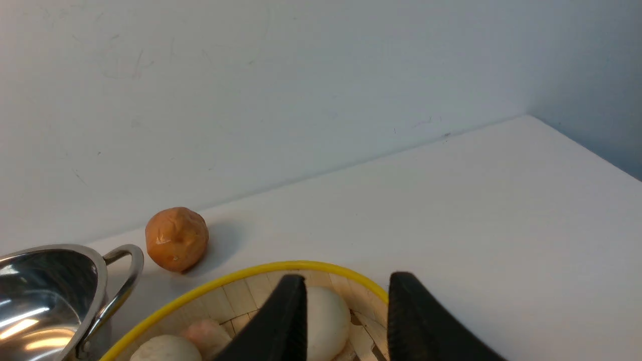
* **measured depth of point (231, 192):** 610 millimetres.
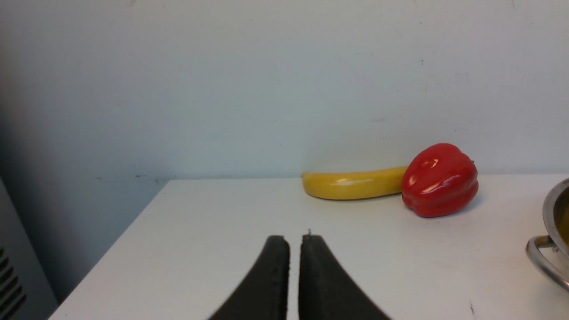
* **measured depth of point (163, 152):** 617 millimetres.
